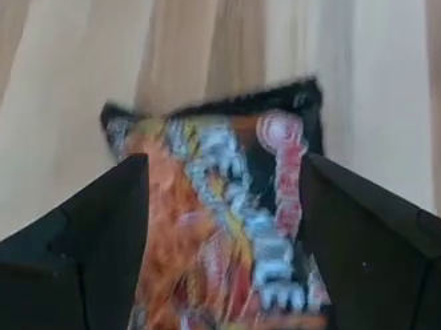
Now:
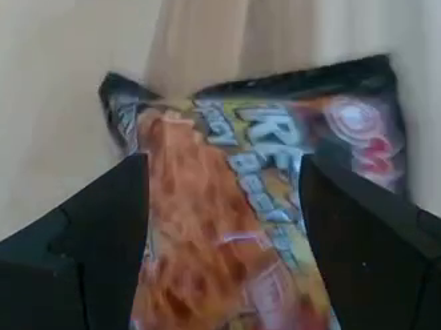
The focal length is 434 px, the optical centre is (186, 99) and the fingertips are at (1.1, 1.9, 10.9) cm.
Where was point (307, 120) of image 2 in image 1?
[242, 133]
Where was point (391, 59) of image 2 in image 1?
[317, 78]
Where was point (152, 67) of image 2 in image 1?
[139, 94]
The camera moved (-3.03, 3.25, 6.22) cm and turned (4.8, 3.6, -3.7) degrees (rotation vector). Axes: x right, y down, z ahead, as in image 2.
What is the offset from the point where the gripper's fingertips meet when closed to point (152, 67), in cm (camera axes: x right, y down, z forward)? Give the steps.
In image 1: (139, 94)
Lens distortion: small
Corrected for the turn = (139, 94) rotated by (-4.8, -3.6, 3.7) degrees = (110, 127)
Parallax in y = 127 - 67 = 60 px
Pixels from centre = 127 - 99 = 28 px
Depth = (focal length × move down - pixels from centre × move ahead) / parallax = (434 × 3.25 - 28 × 6.22) / 60 = (1410.5 - 174.16) / 60 = 1236.34 / 60 = 20.6 cm
Right of the camera = (x - centre x) × depth / focal length = (152 - 186) × 20.6 / 434 = -1.6 cm
Down from the camera = (y - centre y) × depth / focal length = (67 - 99) × 20.6 / 434 = -1.5 cm
From the fingertips = (right, down, depth) - fingertips = (-1.6, -1.5, 20.6) - (1.1, 1.9, 10.9) = (-2.7, -3.4, 9.7) cm
Would the fingertips close on that exact spot? no
